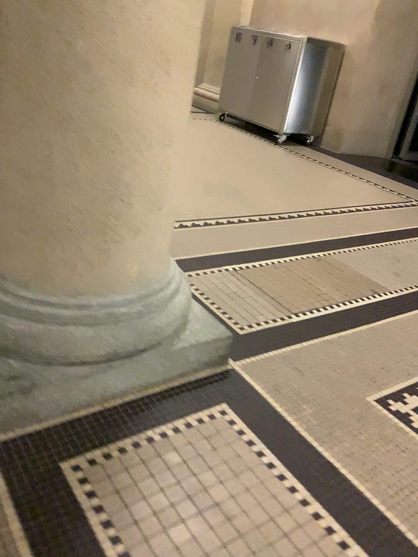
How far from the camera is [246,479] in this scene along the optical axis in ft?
3.90

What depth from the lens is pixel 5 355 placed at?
1247 mm

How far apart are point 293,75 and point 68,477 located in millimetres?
4542

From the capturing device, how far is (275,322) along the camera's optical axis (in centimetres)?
187

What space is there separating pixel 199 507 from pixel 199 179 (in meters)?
2.63

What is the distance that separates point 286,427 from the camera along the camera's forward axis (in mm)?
1367

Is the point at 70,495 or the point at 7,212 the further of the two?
the point at 7,212

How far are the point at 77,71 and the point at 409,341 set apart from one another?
1.52 meters

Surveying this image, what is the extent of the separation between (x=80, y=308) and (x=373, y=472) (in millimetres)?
851

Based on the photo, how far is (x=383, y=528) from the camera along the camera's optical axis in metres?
1.13

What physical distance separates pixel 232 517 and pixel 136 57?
1012 mm

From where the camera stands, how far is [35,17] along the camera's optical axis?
1.01 metres

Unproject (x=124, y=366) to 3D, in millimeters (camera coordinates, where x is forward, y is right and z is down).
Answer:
(1345, -226, 237)

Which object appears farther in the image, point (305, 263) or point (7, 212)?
point (305, 263)

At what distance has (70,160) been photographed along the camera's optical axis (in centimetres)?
113

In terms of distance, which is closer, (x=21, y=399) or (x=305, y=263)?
(x=21, y=399)

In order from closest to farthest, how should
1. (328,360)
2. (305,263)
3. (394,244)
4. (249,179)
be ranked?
(328,360), (305,263), (394,244), (249,179)

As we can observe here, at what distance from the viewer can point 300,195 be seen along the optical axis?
11.6 ft

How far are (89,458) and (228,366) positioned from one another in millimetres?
544

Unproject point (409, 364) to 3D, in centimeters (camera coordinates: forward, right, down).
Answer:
(176, 70, 30)

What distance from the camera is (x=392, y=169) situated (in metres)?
4.78

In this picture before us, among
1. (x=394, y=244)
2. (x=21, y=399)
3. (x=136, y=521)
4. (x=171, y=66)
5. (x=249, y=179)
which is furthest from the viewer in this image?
(x=249, y=179)

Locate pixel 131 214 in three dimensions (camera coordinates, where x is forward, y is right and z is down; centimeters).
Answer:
(125, -19, -16)
